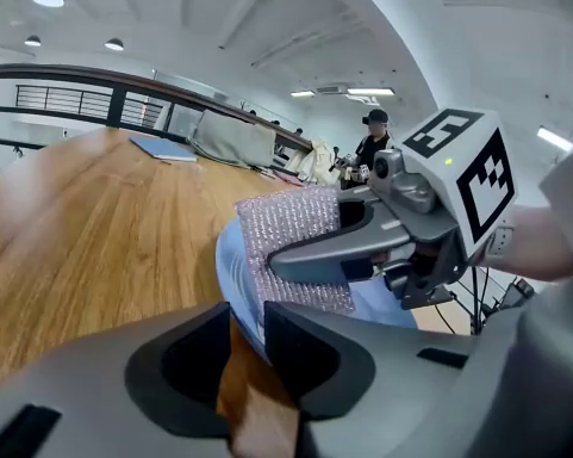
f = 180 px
In this photo, of the point at column 101, row 138 and the point at column 235, row 257, the one closer to the camera is the point at column 235, row 257.
In this photo, of the point at column 316, row 87 and the point at column 147, row 138, the one closer to the camera is the point at column 147, row 138.
In this photo, of the point at column 310, row 171 and the point at column 231, row 152, the one closer to the camera is the point at column 231, row 152.
The range from the camera to the point at column 175, row 319 is 2.7 inches.
The point at column 101, row 138 and the point at column 147, row 138 sit about 6.3 inches from each other.
Taking depth into account, the point at column 175, row 319 and the point at column 316, row 87 are 238.5 inches apart.
The 3D distance between the point at column 235, row 257 and the point at column 231, row 152 comes to 22.3 inches.
